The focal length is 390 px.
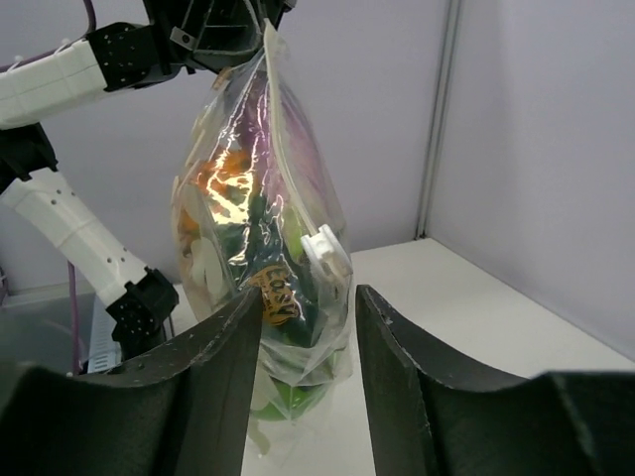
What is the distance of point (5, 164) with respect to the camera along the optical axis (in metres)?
0.46

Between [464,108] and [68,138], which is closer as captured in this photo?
[68,138]

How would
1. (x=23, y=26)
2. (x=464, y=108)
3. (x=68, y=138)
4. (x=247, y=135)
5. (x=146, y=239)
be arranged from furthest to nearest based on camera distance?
1. (x=464, y=108)
2. (x=146, y=239)
3. (x=68, y=138)
4. (x=23, y=26)
5. (x=247, y=135)

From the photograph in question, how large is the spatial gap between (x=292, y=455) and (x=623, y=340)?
0.62 m

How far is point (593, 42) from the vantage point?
662 mm

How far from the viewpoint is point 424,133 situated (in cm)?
103.0

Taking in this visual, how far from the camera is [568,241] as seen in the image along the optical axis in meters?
0.76

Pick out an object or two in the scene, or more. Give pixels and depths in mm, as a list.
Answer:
- white slider (327, 256): 163 mm

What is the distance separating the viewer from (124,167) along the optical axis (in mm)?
762

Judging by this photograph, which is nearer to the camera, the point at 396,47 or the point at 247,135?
the point at 247,135

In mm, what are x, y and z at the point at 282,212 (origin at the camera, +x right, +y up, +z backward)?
(-16, 13, -176)

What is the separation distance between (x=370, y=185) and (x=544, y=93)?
0.43 m

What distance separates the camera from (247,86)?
0.23 metres

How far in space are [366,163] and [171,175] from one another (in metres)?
0.47

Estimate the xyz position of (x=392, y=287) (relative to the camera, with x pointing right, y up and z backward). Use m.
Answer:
(0.164, -0.100, -0.851)

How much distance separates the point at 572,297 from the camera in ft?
2.49

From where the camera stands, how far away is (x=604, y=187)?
0.68 metres

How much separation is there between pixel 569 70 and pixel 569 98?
49 mm
